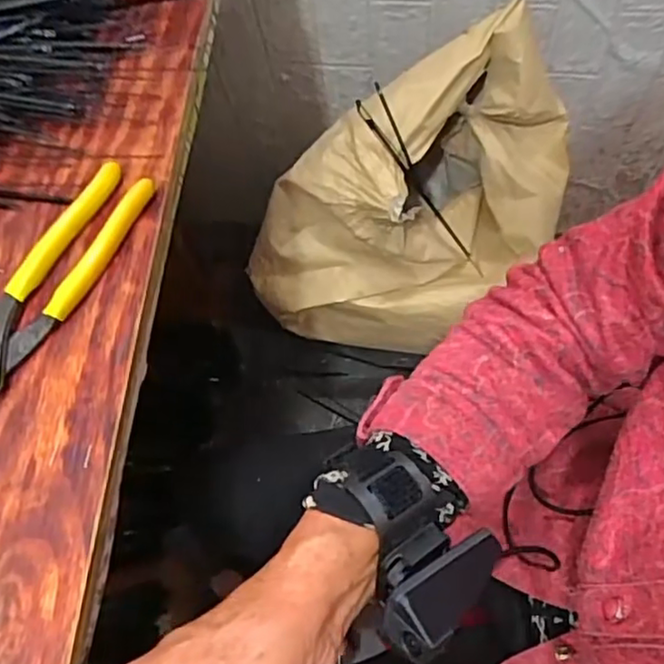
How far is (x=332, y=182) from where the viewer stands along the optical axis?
0.745 meters

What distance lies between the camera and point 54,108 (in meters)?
0.457

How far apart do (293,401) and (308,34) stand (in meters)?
0.594

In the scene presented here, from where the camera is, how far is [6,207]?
443 millimetres

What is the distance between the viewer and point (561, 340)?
0.318m

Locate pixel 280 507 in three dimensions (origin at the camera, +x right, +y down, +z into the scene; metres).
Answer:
(-0.049, 0.172, 0.610)

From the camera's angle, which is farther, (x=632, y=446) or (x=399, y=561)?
(x=632, y=446)

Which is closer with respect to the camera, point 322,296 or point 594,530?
point 594,530

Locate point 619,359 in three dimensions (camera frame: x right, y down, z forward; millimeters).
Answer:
(147, 14, 311)

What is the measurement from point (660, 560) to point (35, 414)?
34.3cm

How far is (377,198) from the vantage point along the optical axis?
0.717m

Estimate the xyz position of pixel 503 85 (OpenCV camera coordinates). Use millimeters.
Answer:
(205, -289, 762)

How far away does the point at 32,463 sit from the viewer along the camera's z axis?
1.209 feet

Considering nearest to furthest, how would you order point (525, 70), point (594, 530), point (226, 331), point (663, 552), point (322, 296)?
point (663, 552)
point (594, 530)
point (525, 70)
point (322, 296)
point (226, 331)

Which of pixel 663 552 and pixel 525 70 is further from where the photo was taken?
pixel 525 70

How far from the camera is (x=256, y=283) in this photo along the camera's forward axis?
95.8 cm

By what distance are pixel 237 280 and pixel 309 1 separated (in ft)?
1.744

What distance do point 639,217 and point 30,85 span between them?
39.8 centimetres

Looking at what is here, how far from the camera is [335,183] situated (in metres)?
0.744

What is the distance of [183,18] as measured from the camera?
1.627ft

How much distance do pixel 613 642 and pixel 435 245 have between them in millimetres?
611

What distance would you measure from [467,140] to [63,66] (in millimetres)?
562

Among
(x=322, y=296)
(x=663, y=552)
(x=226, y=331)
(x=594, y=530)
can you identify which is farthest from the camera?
(x=226, y=331)
